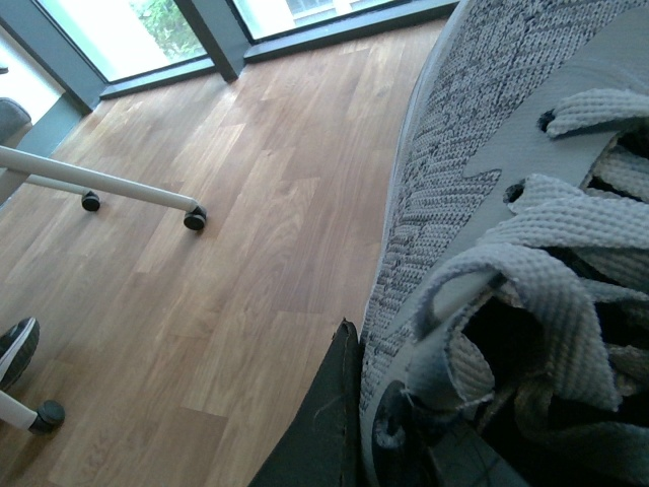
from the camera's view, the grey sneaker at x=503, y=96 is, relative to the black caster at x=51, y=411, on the right.
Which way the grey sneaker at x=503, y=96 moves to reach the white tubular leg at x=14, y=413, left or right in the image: left.
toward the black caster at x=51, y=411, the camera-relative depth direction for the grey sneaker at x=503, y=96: farther
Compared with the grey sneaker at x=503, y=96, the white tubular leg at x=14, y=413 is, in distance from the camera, farther.
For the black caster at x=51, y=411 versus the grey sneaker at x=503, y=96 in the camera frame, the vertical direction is down.
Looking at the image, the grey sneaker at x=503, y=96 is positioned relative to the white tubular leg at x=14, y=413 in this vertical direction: up.
